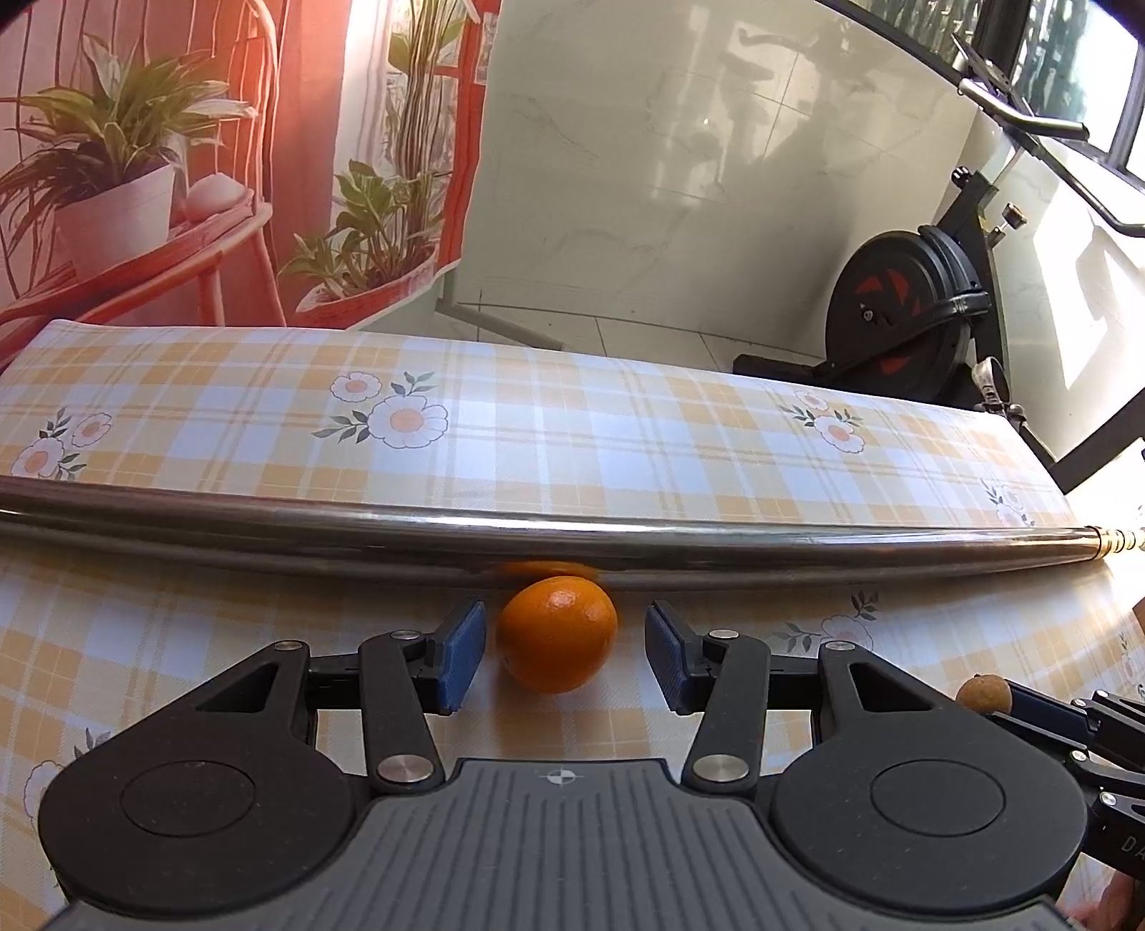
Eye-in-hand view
Query: 49mm of clearance, enough for the orange at (558, 628)? Return a boolean.
Result: True
Query: Estimate the distance between the camera and the small brown fruit at (984, 693). Give it in millimetres. Just the number.
Result: 145
